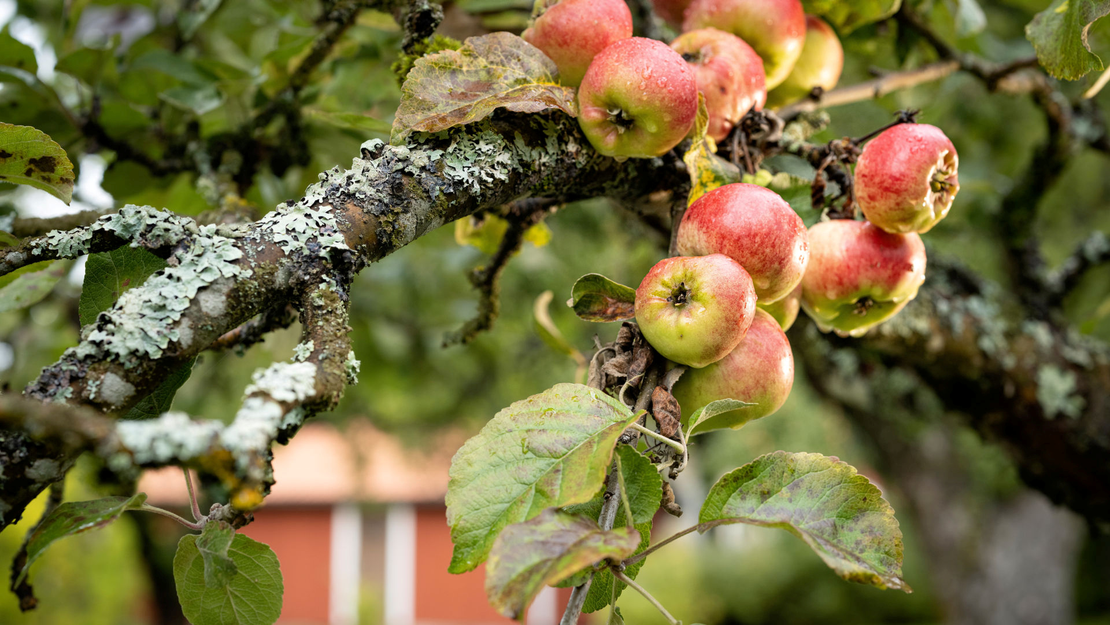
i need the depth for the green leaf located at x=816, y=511 15.8 inches
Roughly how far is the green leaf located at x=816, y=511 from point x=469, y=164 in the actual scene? 9.4 inches
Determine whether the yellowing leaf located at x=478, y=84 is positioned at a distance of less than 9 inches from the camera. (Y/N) N
